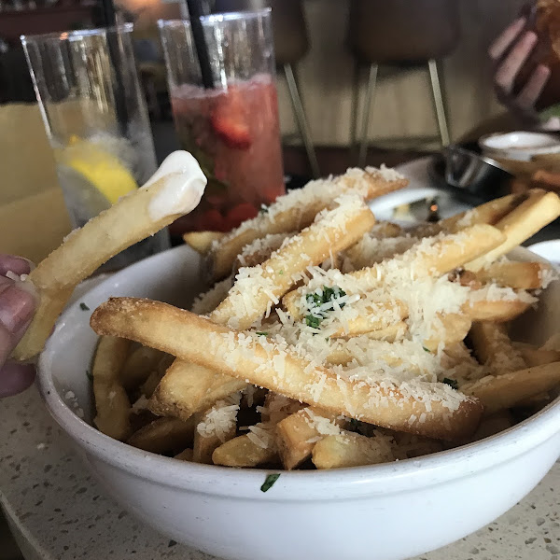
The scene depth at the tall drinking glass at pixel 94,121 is fifty-two centimetres.
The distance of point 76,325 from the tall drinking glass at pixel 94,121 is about seventeen centimetres.
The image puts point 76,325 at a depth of forty centimetres.
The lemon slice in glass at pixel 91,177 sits fifty centimetres from the camera.
